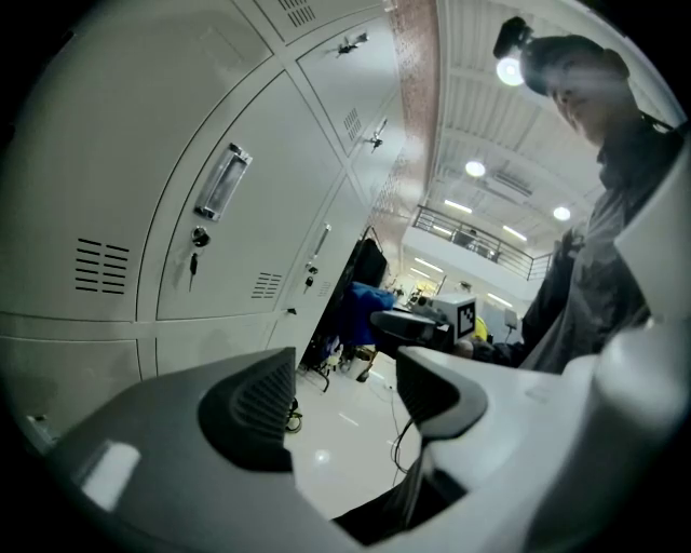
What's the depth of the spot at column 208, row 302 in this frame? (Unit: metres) around 0.226 m
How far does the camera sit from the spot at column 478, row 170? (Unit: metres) around 2.834 m
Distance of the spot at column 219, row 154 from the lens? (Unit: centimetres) around 15.1 cm
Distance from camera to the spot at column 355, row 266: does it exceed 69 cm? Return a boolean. true
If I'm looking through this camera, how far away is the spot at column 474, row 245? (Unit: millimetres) around 3664 mm
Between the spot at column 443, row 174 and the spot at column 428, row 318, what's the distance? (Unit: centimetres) around 521.6 cm
